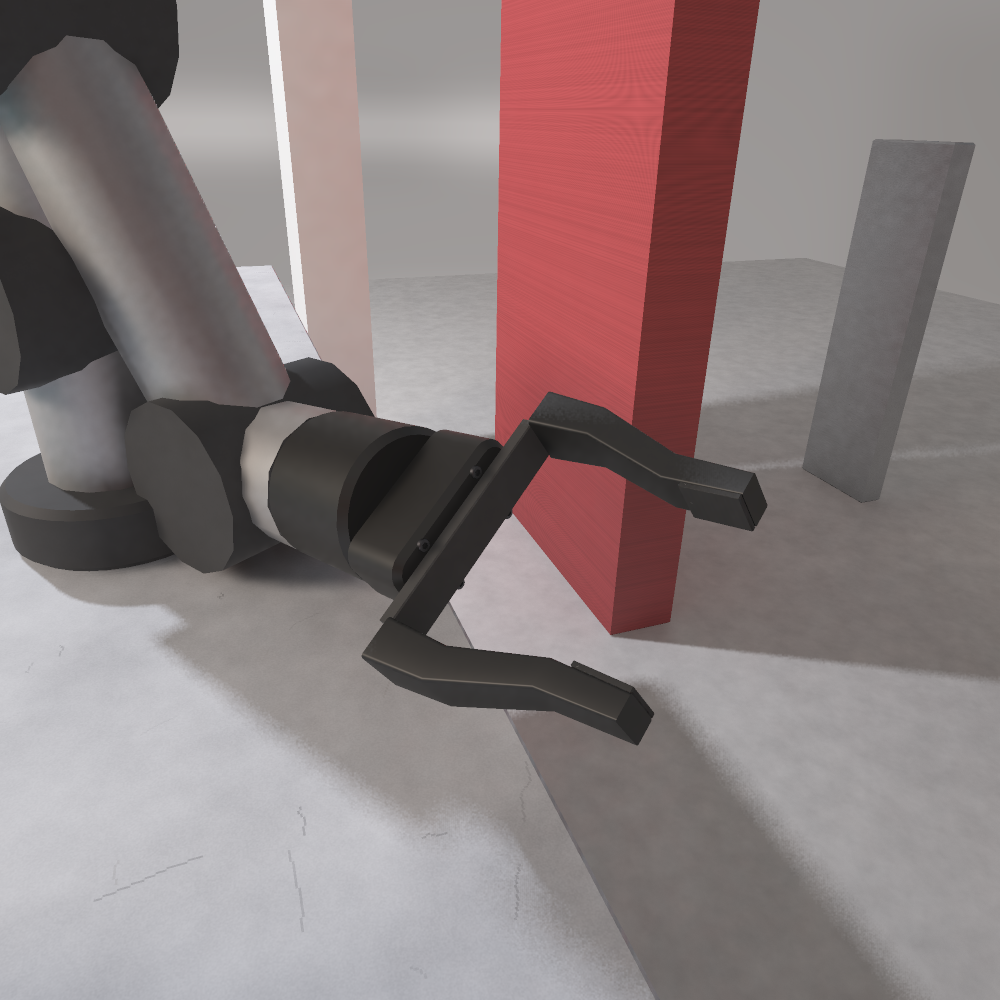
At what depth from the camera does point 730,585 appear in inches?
64.27

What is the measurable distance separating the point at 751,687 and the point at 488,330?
99.21 inches

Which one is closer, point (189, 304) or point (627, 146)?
point (189, 304)

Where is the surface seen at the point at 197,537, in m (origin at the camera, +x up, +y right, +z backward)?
(-0.018, -0.145, -0.362)

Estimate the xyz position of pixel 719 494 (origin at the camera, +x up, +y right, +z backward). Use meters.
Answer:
(0.002, 0.065, -0.226)

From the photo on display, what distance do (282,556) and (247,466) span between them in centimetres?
8.2

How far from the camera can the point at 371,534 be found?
28.0cm

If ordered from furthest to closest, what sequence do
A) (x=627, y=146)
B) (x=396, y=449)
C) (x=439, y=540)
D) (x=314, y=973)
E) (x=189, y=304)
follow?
(x=627, y=146)
(x=189, y=304)
(x=396, y=449)
(x=439, y=540)
(x=314, y=973)

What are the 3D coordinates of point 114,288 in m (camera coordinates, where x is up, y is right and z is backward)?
(0.092, -0.167, -0.328)

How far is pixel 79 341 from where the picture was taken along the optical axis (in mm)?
344

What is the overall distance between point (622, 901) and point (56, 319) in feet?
3.081

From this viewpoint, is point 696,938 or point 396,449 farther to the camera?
point 696,938

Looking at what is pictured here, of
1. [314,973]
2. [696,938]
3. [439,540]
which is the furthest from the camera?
[696,938]

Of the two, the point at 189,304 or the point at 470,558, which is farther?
the point at 189,304

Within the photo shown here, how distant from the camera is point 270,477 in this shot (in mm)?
320

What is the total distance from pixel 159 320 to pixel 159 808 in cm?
20.2

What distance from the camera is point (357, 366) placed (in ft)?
6.061

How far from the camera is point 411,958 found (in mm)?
211

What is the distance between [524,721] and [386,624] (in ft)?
3.461

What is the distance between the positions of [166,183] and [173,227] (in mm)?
19

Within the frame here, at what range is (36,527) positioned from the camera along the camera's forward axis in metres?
0.372

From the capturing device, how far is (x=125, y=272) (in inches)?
12.80

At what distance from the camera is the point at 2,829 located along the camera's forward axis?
247 millimetres
